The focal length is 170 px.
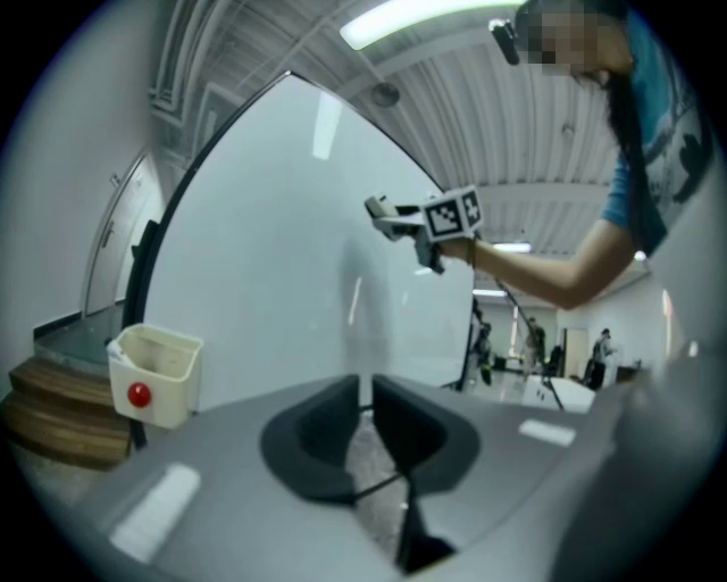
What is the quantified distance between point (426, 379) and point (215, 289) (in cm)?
68.3

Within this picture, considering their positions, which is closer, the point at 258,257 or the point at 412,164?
the point at 258,257

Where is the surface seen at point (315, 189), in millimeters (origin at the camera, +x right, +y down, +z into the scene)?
(-110, -224, 339)

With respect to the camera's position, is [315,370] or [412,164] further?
[412,164]

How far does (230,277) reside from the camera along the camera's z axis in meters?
0.247

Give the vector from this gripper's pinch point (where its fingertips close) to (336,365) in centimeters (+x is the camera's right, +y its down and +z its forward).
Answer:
(-7.1, 11.5, 25.3)

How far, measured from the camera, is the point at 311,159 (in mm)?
331

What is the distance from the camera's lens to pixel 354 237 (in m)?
0.398

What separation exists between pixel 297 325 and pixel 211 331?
0.153 meters

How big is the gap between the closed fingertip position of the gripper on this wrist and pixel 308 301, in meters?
0.252

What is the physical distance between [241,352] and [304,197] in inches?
12.94

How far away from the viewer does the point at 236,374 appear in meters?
0.245

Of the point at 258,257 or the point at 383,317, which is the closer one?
the point at 258,257

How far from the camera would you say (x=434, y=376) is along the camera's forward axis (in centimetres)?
61.9

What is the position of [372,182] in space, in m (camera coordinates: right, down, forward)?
(0.020, -0.306, 0.436)

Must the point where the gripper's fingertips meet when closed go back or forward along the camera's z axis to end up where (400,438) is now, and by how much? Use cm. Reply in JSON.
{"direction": "back", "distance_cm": 3.8}

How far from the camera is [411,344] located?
0.522 meters

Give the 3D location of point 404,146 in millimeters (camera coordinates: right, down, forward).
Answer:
(427, -1551, 1490)

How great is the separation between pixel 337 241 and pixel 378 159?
328 mm

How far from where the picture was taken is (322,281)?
13.67 inches

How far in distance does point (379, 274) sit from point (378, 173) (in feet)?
1.018

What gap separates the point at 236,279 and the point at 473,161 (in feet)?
7.457

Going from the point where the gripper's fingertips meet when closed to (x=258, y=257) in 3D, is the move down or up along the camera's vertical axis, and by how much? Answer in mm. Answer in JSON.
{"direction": "up", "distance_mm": 113}

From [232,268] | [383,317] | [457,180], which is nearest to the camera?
[232,268]

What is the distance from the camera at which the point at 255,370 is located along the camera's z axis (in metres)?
0.265

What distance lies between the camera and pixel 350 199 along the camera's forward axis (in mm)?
393

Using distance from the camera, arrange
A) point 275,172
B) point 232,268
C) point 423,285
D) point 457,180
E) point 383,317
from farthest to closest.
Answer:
1. point 457,180
2. point 423,285
3. point 383,317
4. point 275,172
5. point 232,268
